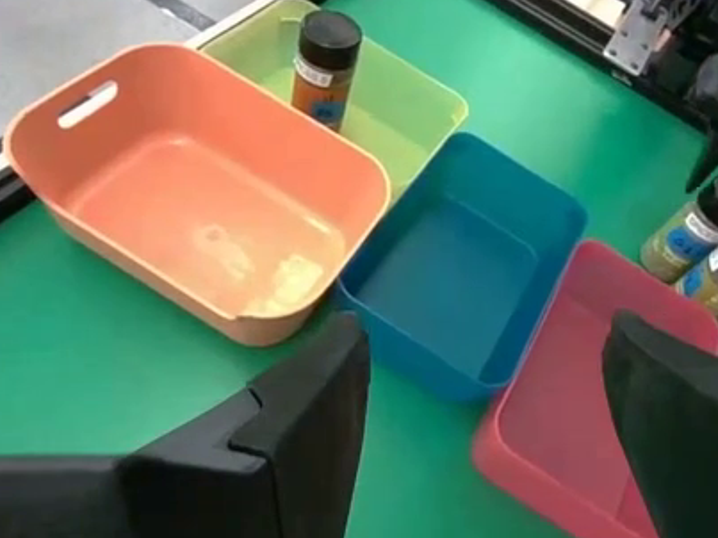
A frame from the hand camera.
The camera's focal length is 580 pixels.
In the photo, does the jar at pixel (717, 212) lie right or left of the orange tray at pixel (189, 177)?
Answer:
Right
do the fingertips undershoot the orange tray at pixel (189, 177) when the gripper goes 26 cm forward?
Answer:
Yes
